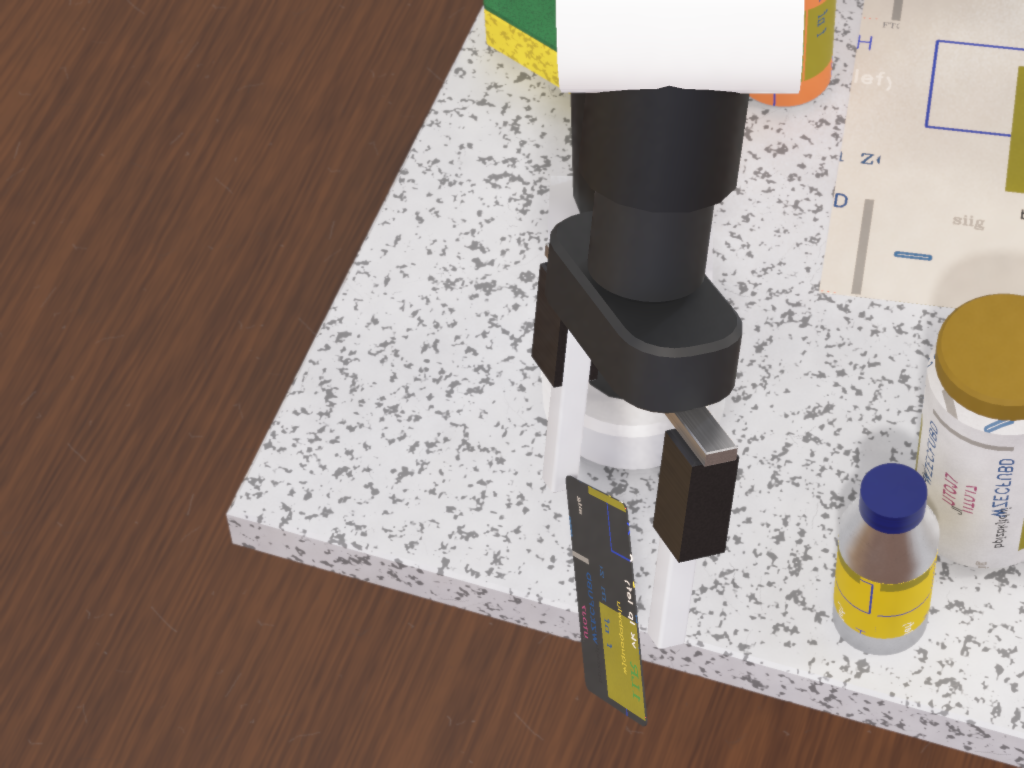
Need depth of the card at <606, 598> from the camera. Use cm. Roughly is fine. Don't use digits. One hundred six centimetres.
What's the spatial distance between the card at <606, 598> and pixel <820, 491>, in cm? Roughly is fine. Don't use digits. Thirty-six centimetres.
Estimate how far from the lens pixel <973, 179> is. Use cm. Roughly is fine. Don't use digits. One hundred fifty-one centimetres.
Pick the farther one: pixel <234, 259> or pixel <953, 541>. Pixel <234, 259>.
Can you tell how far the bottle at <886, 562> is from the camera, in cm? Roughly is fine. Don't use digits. One hundred twenty-eight centimetres.
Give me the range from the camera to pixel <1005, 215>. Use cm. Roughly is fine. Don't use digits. One hundred fifty centimetres.
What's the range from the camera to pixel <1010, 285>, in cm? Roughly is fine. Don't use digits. One hundred forty-seven centimetres.
